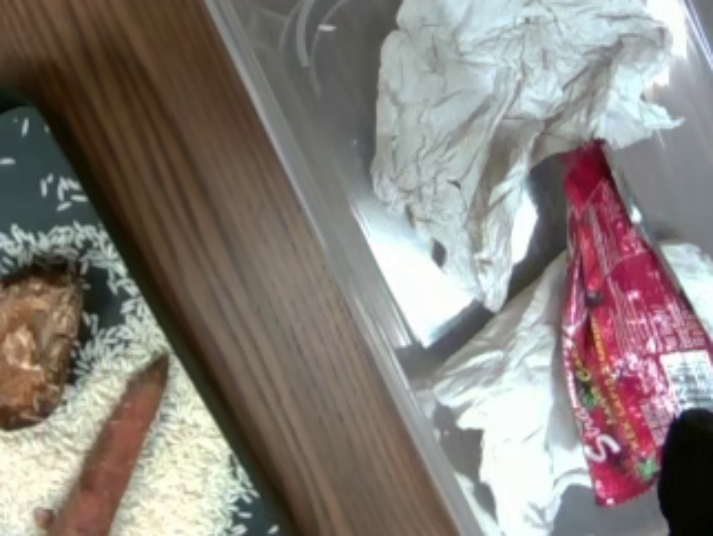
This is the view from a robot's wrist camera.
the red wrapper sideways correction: Right by 0.123 m.
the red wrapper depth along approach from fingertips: 0.142 m.
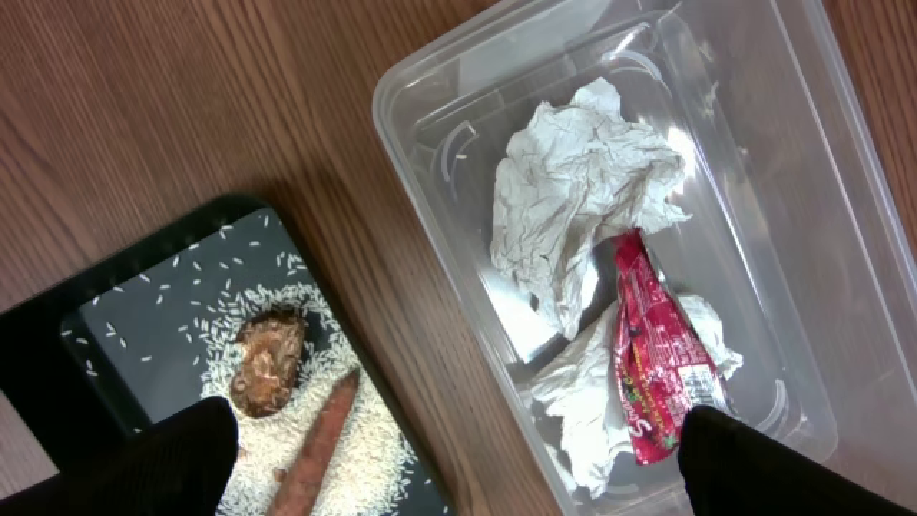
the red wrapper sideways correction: Right by 0.122 m.
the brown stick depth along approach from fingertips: 0.122 m.
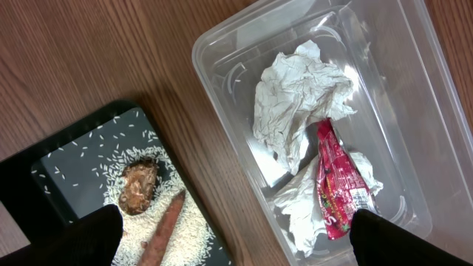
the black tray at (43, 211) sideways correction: Left by 0.242 m.
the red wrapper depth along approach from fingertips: 0.144 m.
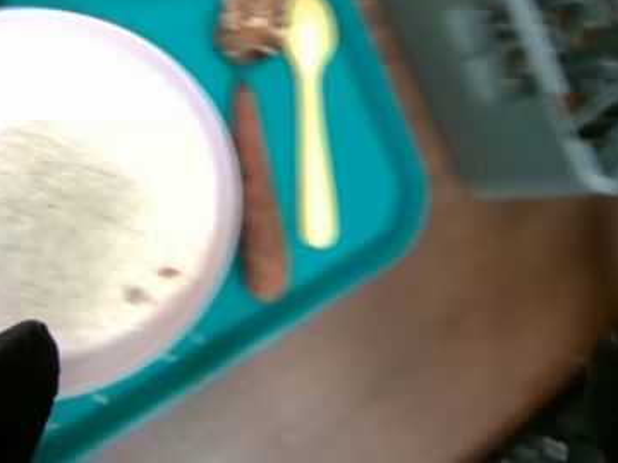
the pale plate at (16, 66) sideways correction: Left by 0.151 m.
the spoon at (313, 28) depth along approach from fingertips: 0.264 m.
